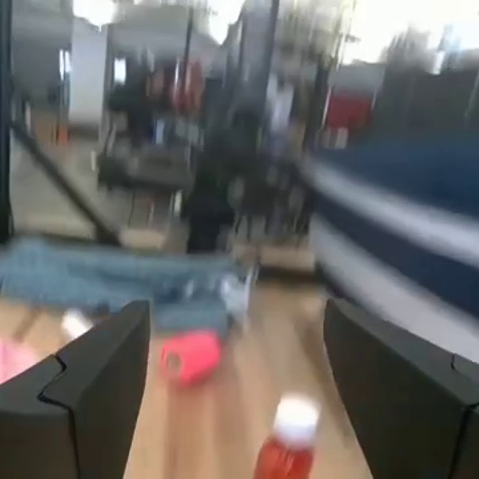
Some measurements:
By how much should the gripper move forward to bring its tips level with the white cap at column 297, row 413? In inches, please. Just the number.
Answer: 5.6
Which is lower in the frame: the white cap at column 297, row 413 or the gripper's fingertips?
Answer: the white cap at column 297, row 413
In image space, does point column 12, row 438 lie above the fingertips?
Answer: no
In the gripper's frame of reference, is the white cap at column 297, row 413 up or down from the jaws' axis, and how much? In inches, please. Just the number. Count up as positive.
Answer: -6.3
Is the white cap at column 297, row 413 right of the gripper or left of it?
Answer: right
